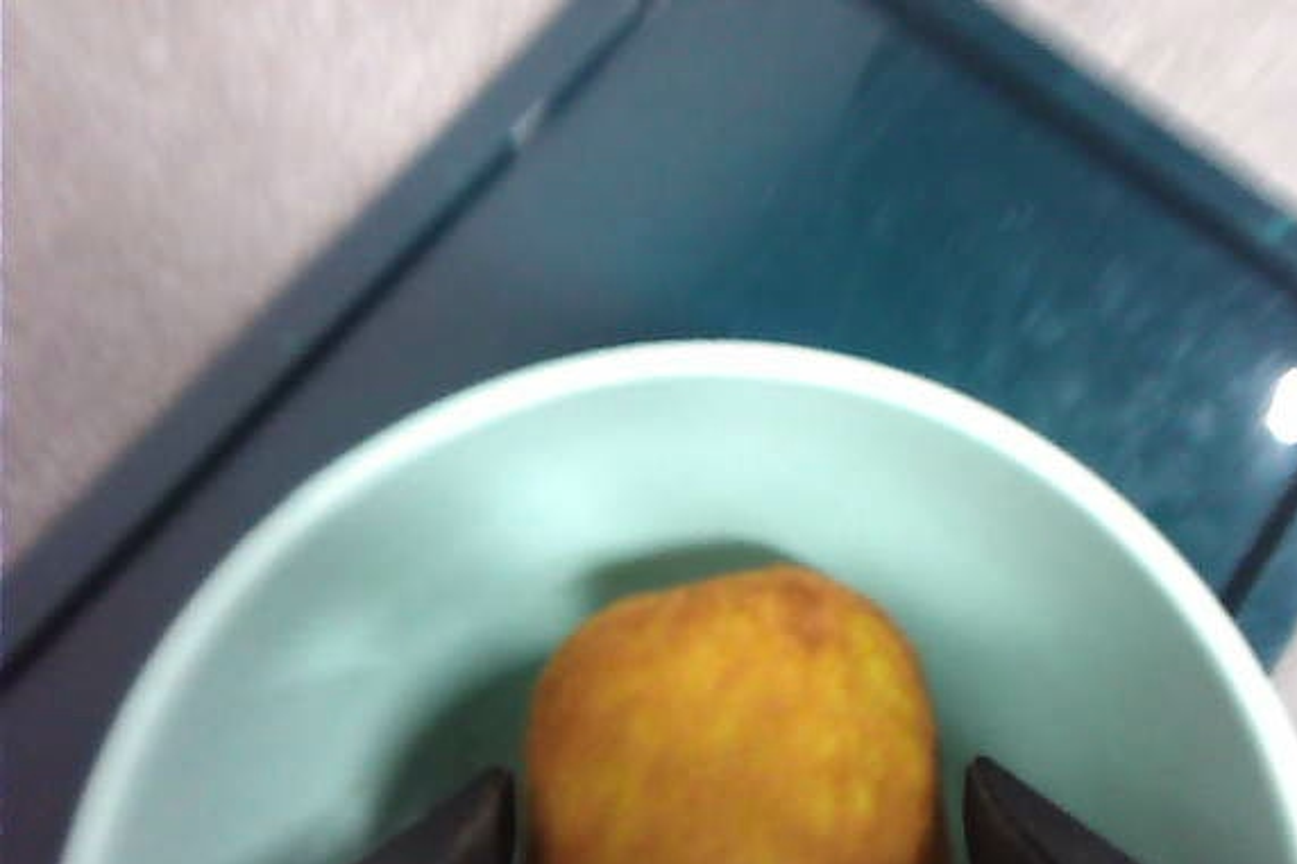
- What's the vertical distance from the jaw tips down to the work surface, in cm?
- about 4.1 centimetres
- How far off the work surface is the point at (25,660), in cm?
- about 0.0 centimetres
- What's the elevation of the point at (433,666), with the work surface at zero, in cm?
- about 2.3 centimetres
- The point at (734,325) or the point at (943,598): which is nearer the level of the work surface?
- the point at (734,325)
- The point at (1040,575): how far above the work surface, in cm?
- about 4.9 centimetres
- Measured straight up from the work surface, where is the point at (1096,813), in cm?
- about 4.0 centimetres
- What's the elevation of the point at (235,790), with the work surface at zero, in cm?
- about 4.6 centimetres
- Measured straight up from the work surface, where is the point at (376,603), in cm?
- about 4.1 centimetres
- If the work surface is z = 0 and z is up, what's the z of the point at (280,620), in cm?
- about 5.3 centimetres
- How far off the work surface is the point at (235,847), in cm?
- about 4.4 centimetres
